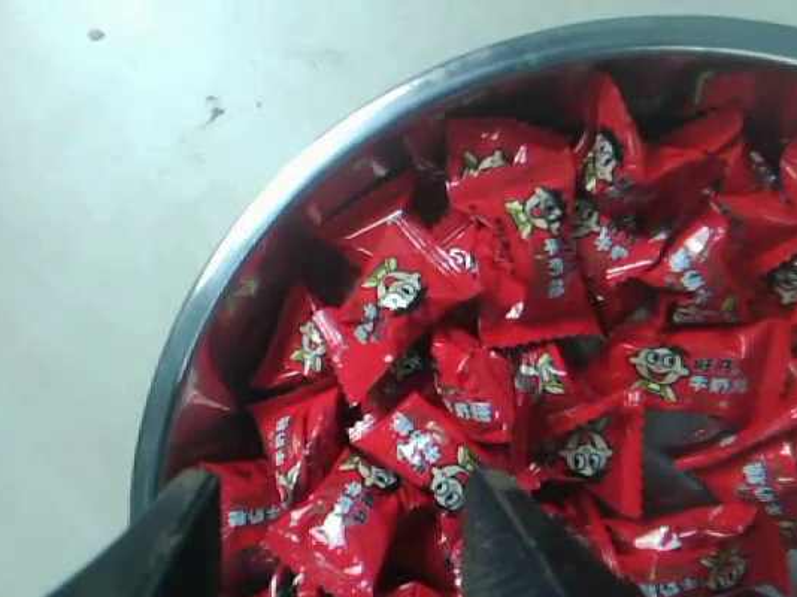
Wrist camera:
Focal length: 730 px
tool tip to the bowl at x=663, y=60: 12.3 cm
